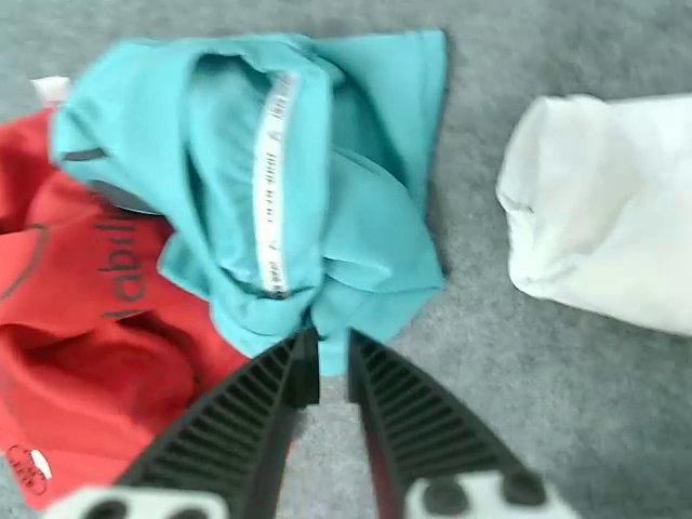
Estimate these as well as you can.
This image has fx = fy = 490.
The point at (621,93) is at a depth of 25.7 centimetres.
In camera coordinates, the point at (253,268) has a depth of 20.4 centimetres.
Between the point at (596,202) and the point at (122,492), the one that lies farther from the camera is the point at (596,202).
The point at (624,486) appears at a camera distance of 25.4 centimetres.
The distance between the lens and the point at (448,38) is 27.4 centimetres.
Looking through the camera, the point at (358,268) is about 22.7 centimetres away.
